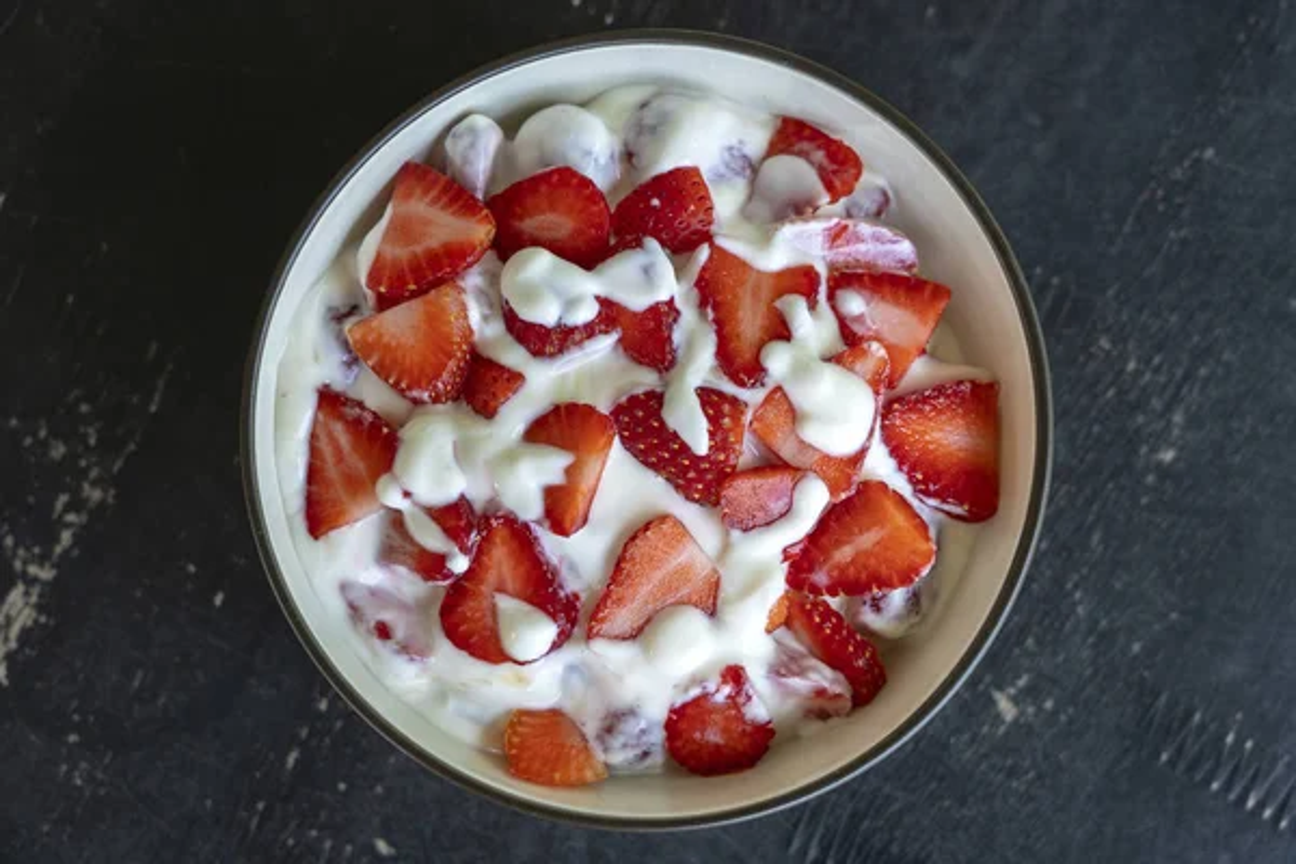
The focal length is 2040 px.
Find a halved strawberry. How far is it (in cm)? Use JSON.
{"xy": [795, 448], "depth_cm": 40.3}
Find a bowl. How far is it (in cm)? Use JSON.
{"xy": [968, 316], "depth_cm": 42.3}
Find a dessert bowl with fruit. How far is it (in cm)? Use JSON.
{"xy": [646, 428], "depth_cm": 40.0}
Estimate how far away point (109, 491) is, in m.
0.463
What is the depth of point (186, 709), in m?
0.463
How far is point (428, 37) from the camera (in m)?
0.456
